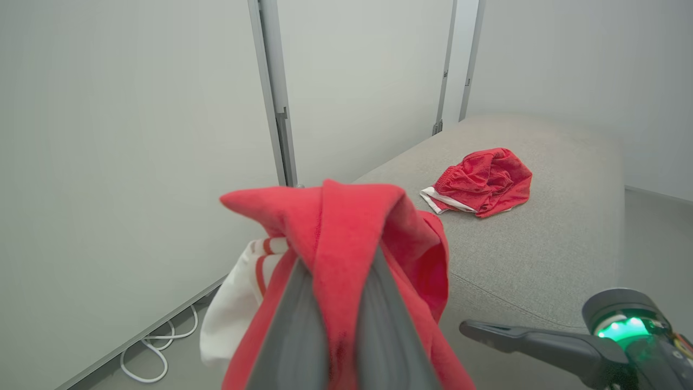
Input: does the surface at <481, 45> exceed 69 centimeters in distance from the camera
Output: yes
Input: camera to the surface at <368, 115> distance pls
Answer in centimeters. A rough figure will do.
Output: Roughly 105 centimeters from the viewpoint.
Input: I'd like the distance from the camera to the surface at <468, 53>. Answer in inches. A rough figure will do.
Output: The surface at <468, 53> sits about 51 inches away.
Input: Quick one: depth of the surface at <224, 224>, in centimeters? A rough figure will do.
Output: The depth is 72 centimeters.
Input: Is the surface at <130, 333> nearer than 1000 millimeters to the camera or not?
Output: yes
